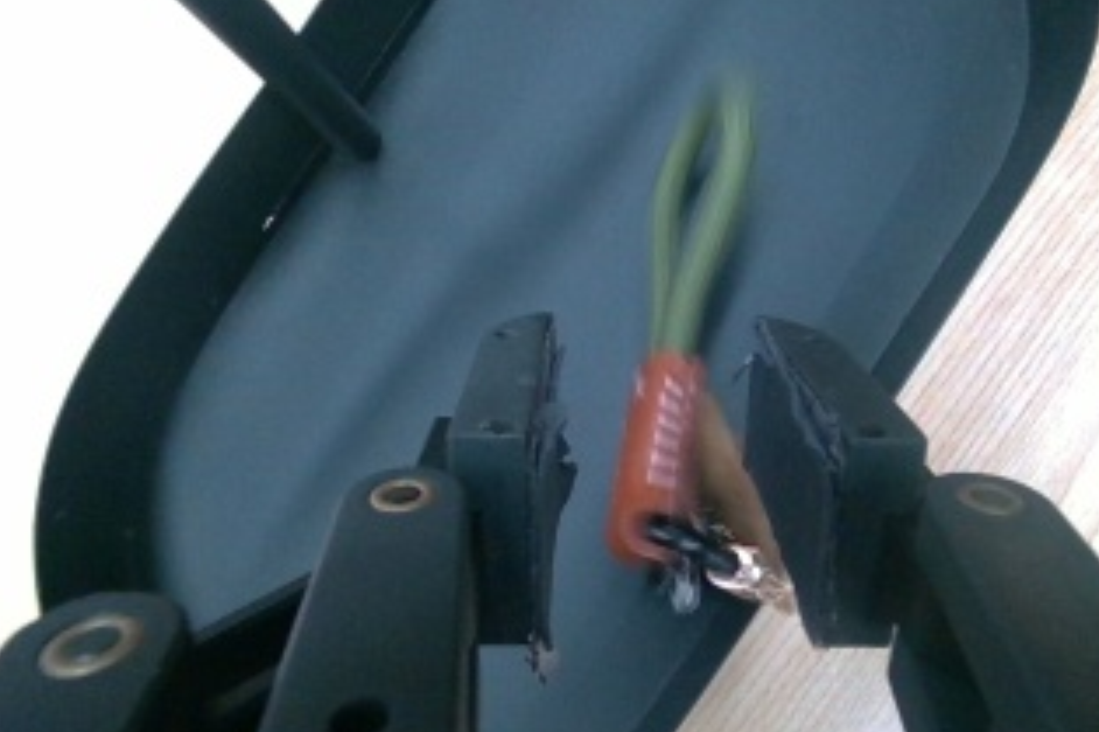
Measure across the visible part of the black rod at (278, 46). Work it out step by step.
Physical size: about 1.2 cm
Opposite edges: (254, 73), (292, 32)
Apparent size = sqrt((292 - 254)^2 + (73 - 32)^2) = 56 px
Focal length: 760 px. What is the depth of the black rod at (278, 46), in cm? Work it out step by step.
Depth = focal length * physical size / apparent size = 760 * 1.2 / 56 = 16.3 cm
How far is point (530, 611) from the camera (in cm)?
8.2
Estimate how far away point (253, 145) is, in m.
0.176
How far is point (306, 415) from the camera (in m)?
0.195
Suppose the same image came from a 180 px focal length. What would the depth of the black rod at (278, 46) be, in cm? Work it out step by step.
Depth = focal length * physical size / apparent size = 180 * 1.2 / 56 = 3.9 cm
